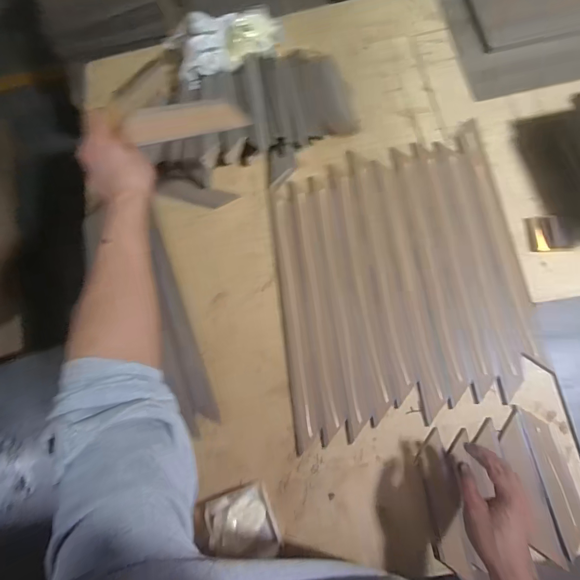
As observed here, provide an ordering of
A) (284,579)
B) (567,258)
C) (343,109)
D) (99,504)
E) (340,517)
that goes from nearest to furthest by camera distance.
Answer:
(99,504)
(284,579)
(340,517)
(567,258)
(343,109)

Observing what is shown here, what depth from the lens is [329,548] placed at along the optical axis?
61.3 centimetres

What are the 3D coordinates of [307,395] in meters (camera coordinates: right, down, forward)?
(0.032, 0.191, 0.670)

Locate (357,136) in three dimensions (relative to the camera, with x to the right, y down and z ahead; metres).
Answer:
(0.146, -0.332, 0.805)

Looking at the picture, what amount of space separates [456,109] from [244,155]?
47.0 cm

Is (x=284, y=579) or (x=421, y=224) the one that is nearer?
(x=284, y=579)

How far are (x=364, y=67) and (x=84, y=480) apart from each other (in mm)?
973

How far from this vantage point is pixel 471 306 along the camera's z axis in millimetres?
677

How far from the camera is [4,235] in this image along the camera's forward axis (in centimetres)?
155.4

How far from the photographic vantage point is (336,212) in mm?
767

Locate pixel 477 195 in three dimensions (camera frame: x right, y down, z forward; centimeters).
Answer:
(37.1, -18.7, 73.6)

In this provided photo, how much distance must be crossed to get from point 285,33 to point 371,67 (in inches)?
10.60

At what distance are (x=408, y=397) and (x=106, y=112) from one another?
62.7 cm

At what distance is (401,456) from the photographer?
635 millimetres

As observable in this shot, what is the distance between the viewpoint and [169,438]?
30.7 centimetres

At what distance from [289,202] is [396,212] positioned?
21.8cm

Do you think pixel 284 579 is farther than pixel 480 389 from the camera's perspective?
No

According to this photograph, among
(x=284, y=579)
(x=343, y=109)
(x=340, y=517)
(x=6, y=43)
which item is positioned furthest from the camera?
(x=6, y=43)

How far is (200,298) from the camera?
2.423ft

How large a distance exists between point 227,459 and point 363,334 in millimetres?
332

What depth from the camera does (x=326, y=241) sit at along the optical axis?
0.752 m

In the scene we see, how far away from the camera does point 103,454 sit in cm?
26.0

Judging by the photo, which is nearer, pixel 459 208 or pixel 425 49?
pixel 459 208
